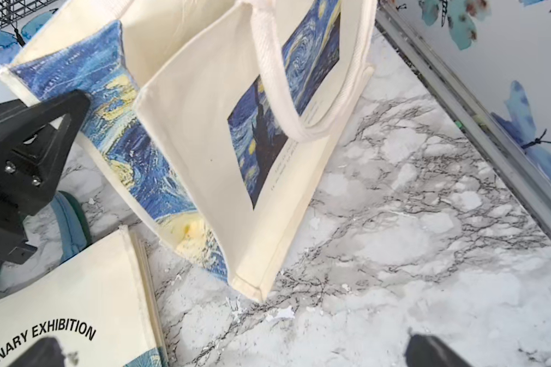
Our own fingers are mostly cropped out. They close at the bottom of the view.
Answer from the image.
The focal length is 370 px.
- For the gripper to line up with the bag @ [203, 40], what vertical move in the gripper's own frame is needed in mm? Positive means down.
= -49
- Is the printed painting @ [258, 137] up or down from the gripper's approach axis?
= down
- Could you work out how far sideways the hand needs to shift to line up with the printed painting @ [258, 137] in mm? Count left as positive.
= -24
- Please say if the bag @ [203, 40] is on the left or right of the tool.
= left
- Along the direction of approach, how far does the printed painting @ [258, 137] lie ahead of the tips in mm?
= 218
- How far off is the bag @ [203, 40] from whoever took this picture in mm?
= 205
